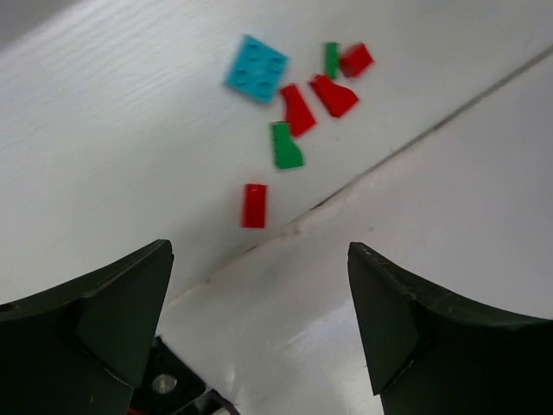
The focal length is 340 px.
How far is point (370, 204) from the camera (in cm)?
27.7
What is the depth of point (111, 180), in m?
0.232
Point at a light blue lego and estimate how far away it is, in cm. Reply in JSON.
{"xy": [256, 73], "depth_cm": 21.1}
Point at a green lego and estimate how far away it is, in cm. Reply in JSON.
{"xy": [289, 157], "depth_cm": 23.8}
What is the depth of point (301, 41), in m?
0.228
